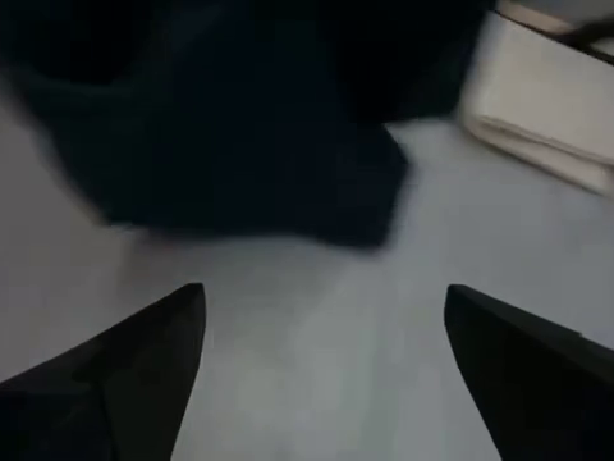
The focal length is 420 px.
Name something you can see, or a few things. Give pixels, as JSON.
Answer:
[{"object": "navy garment", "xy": [220, 154]}]

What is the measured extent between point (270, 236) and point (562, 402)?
19.2 centimetres

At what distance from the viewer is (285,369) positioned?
0.674ft

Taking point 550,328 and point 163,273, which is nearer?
point 550,328

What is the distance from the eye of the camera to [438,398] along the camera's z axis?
214mm

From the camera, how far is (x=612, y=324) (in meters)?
0.268

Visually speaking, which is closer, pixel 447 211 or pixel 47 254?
pixel 47 254

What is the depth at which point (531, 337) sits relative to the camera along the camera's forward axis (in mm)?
76

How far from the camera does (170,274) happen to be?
0.219 m

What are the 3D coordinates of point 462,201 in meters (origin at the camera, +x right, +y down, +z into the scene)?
(0.112, -0.021, 0.302)

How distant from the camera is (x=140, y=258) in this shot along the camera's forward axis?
0.220 metres

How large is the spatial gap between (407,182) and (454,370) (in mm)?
133

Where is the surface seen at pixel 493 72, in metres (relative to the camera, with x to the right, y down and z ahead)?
(0.166, -0.141, 0.371)

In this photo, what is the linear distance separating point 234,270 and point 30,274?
0.101 meters

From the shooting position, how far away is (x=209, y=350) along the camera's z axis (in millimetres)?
202

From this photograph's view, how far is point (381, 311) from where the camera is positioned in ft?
0.775

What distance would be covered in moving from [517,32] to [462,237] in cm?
27.1
